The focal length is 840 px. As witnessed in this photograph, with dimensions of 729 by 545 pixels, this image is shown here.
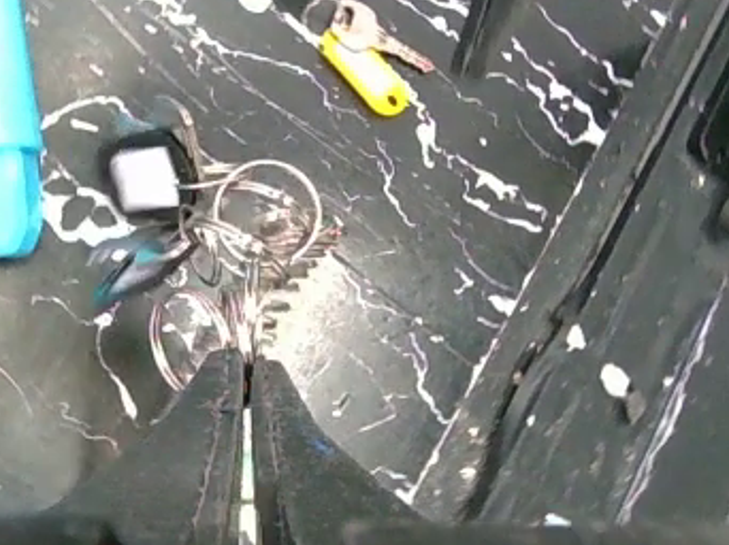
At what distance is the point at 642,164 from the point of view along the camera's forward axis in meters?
0.446

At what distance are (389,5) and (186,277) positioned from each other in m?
0.163

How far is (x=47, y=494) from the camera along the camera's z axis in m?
0.294

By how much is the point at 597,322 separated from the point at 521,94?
11.6 cm

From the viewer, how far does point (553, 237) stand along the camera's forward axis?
0.415 metres

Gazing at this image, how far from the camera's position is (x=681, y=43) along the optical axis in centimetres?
46.9

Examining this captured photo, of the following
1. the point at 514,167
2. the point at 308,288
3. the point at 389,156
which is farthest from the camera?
the point at 514,167

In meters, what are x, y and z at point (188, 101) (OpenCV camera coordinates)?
(-0.073, -0.071, 0.342)

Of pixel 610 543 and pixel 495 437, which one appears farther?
pixel 495 437

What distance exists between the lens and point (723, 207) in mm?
459

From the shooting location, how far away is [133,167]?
0.318m

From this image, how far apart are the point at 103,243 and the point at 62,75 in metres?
0.070

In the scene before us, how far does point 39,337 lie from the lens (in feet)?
0.988

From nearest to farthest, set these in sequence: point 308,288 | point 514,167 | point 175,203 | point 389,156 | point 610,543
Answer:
point 610,543
point 175,203
point 308,288
point 389,156
point 514,167

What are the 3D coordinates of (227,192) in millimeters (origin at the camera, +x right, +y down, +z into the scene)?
(-57, -33, 343)

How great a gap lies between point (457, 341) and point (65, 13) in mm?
217

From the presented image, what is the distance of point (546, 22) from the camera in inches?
16.96

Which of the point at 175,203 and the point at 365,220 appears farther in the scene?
the point at 365,220

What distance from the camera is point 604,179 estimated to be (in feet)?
1.422

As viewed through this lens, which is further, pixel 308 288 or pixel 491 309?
pixel 491 309

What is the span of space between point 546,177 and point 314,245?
12.9 cm

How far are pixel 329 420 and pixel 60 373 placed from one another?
0.363ft

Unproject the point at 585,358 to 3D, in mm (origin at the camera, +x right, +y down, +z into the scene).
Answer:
(103, 41, 412)
